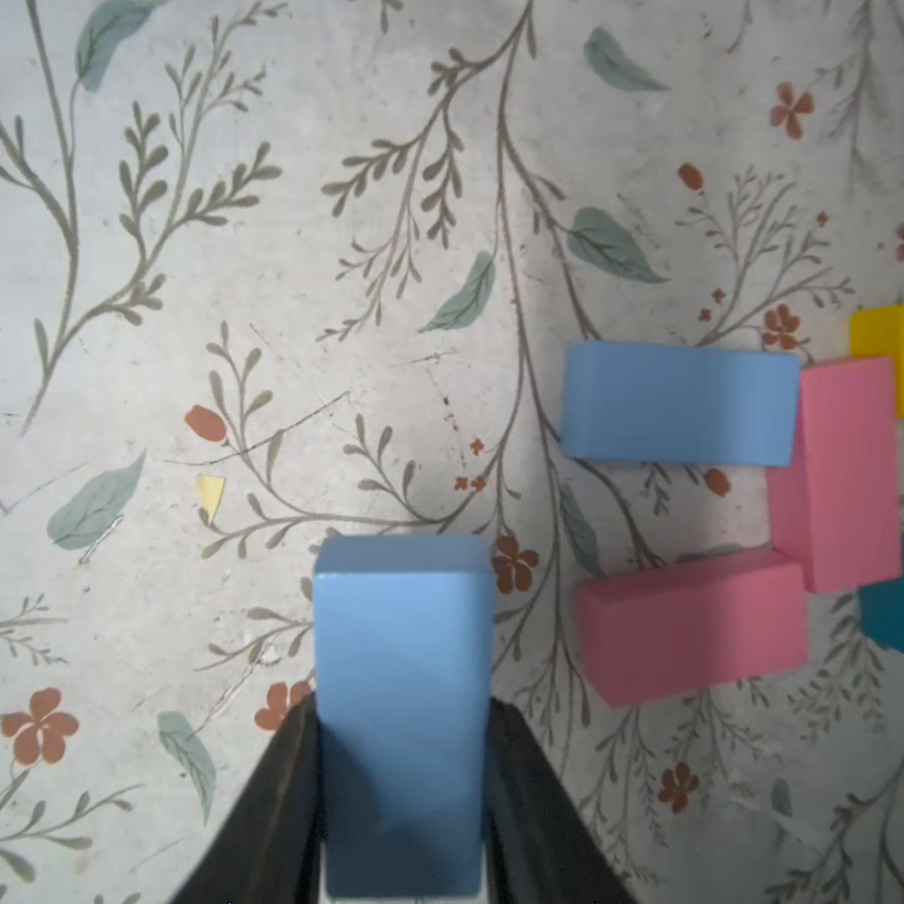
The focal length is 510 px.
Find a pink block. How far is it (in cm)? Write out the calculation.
Location: (700, 623)
Endpoints: (582, 647), (804, 605)
Apparent size = sqrt((804 - 582)**2 + (647 - 605)**2) = 226 px
True size ~ 6.4 cm
Distance from the camera = focal length * true size / apparent size = 510 * 6.4 / 226 = 14.4 cm
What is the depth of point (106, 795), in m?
0.137
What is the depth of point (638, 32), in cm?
13.9
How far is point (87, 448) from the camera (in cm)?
13.0
